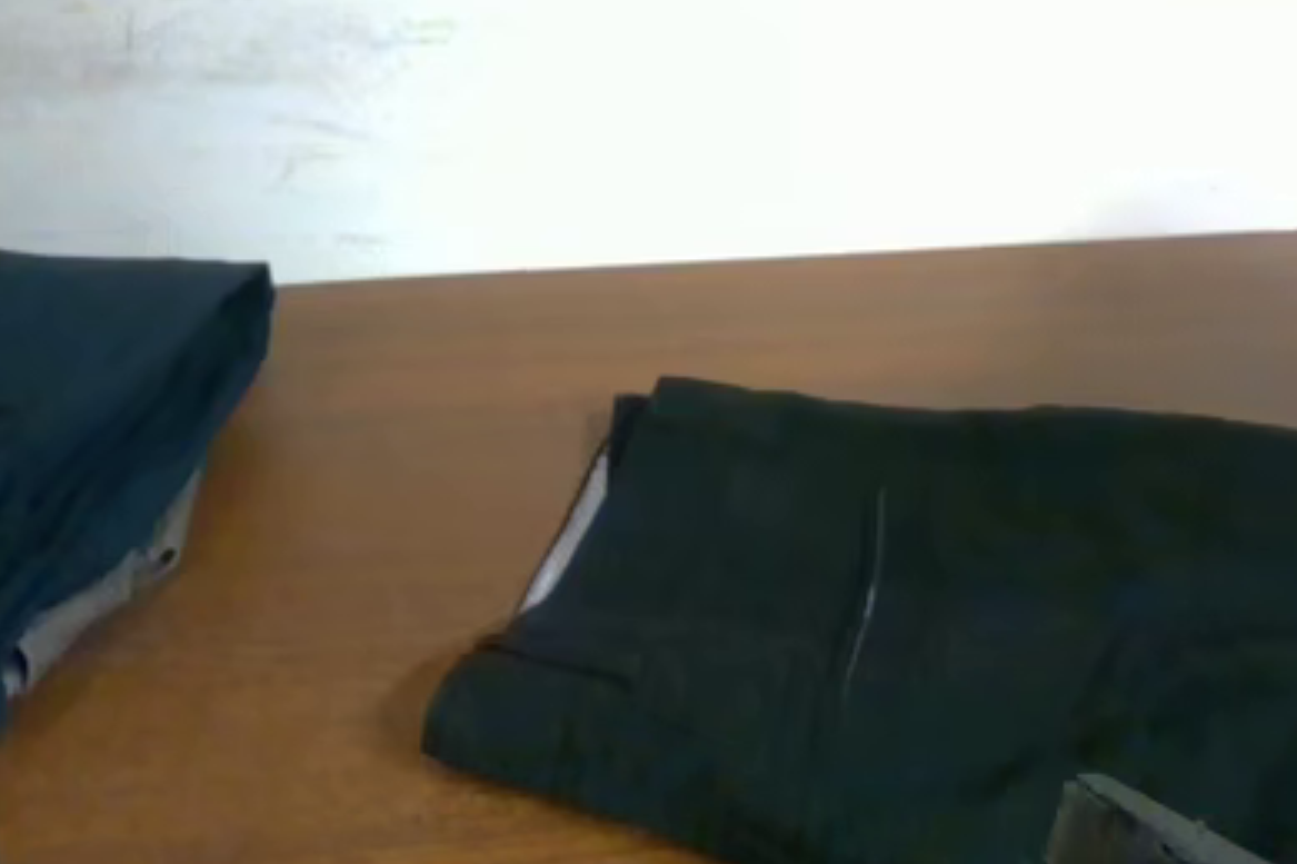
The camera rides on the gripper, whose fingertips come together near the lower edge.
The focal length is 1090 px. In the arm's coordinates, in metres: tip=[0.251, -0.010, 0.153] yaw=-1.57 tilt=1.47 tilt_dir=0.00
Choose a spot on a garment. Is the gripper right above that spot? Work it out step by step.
Garment: at (701, 698)
Where the gripper would land: below the picture
Gap right in the picture ≈ 0.049 m
Gap up in the picture ≈ 0.181 m
Picture right, in the arm's axes = (cos(yaw), sin(yaw)) = (cos(-1.57), sin(-1.57)) = (0.001, -1.000)
Picture up, in the arm's axes = (-sin(yaw), cos(yaw)) = (1.000, 0.001)
Move = gap right × picture right + gap up × picture up = 0.049 × (0.001, -1.000) + 0.181 × (1.000, 0.001) = (0.181, -0.049) m
Goal = tip + move = (0.251, -0.010) + (0.181, -0.049) = (0.432, -0.059) m
Length of the move = √(0.181² + (-0.049)²) = 0.188 m
Lined up (within 0.02 m)? 0.188 ≥ 0.02, so no
